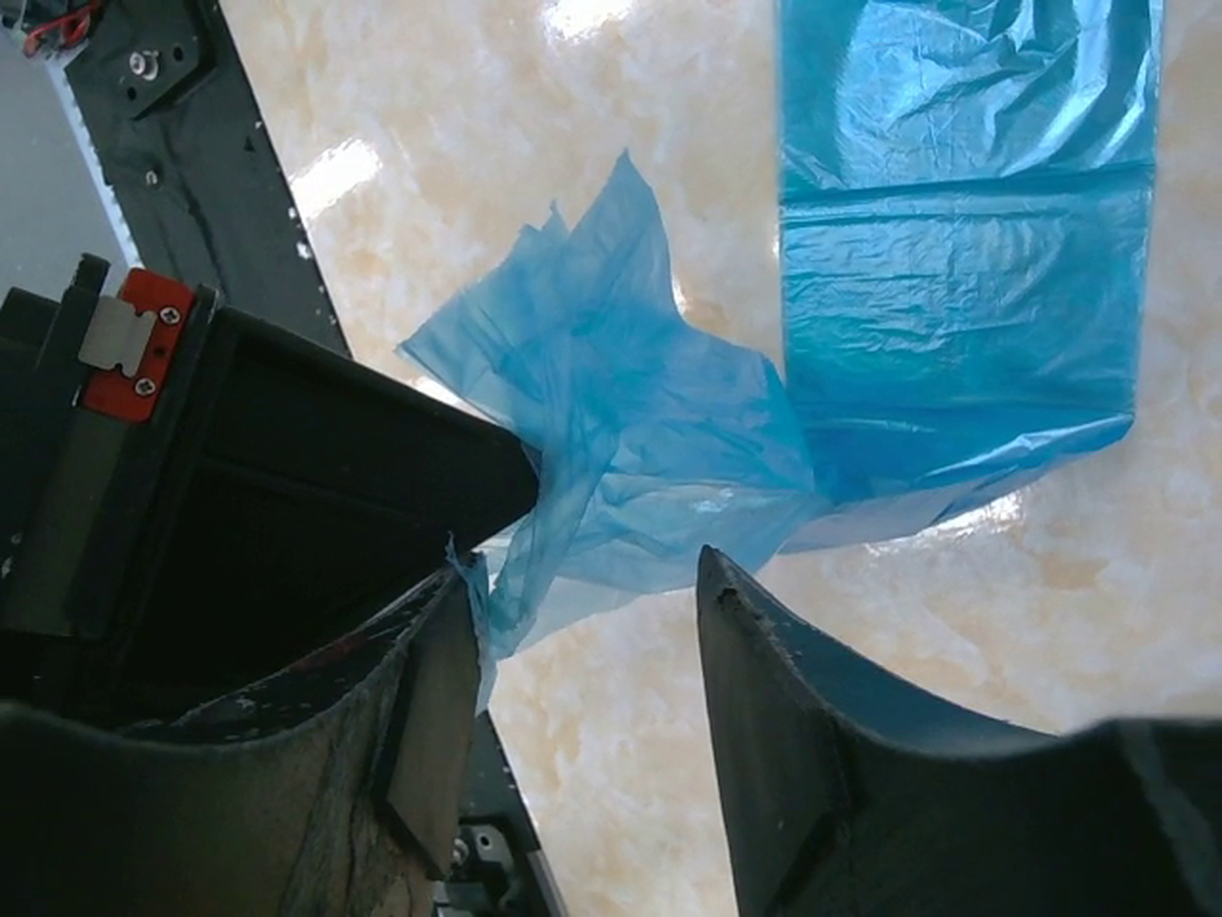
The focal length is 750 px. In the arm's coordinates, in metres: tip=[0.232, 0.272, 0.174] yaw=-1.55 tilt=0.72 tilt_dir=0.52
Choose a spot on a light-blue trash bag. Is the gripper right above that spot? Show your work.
Light-blue trash bag: at (608, 428)
Where the gripper would land: (638, 526)
Error right in the image ≈ -0.008 m
Error up in the image ≈ 0.022 m
Image right, in the arm's axes = (cos(yaw), sin(yaw)) = (cos(-1.55), sin(-1.55)) = (0.021, -1.000)
Image up, in the arm's axes = (-sin(yaw), cos(yaw)) = (1.000, 0.021)
Move = error right × image right + error up × image up = -0.008 × (0.021, -1.000) + 0.022 × (1.000, 0.021) = (0.022, 0.008) m
Target = tip + move = (0.232, 0.272) + (0.022, 0.008) = (0.254, 0.280) m
Distance to move = √(0.022² + 0.008²) = 0.023 m
Lined up (within 0.02 m)? 0.023 ≥ 0.02, so no
